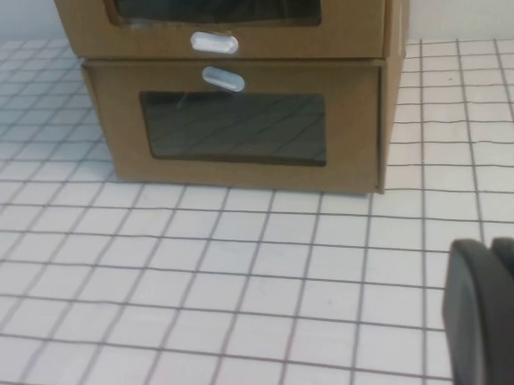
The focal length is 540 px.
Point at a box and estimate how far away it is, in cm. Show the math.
Pixel: (312, 8)
Edges: (58, 8), (384, 8)
Span in pixels = 384 - 58 = 326 px
True span ≈ 26.9 cm
Depth = focal length · true span / span in pixels = 540 · 26.9 / 326 = 44.6 cm
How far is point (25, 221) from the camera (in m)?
0.553
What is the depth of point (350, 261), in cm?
46.1
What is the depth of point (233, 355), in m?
0.401
